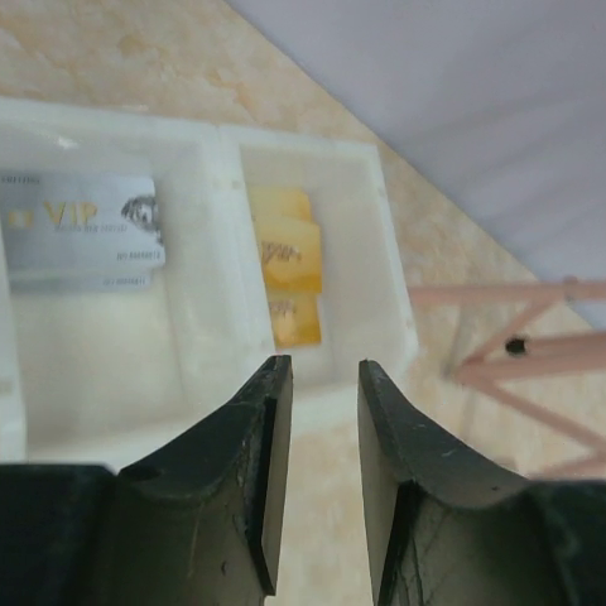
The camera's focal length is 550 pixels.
Prompt: Where is the tan-yellow credit card located at (287, 236) left-right relative to the gripper fingers, and how far (inches)?
Response: 0.9 inches to the left

Prompt: What forward advance puts the fingertips level with the tan-yellow credit card located at (287, 236) (inches)?
Response: 7.9 inches

